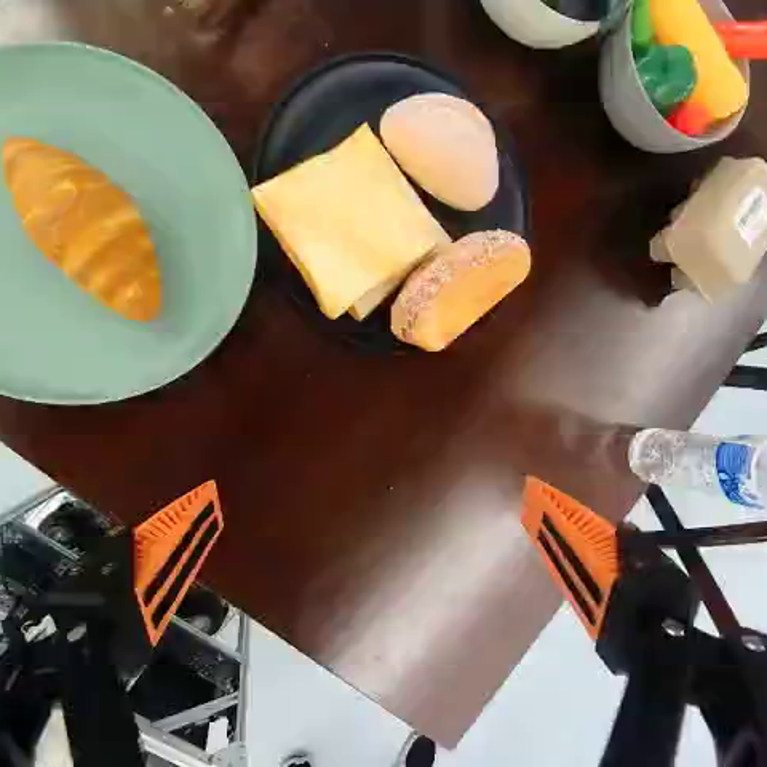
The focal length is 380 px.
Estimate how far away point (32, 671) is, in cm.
10.0
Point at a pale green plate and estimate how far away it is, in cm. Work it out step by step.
Pixel: (194, 190)
Edges: (57, 43), (57, 403)
Size in pixels = 403 - 43 = 360 px
Actual size ~ 25.7 cm
Depth = focal length * actual size / size in pixels = 380 * 25.7 / 360 = 27.1 cm
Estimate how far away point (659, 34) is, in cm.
34.2
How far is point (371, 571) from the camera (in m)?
0.366
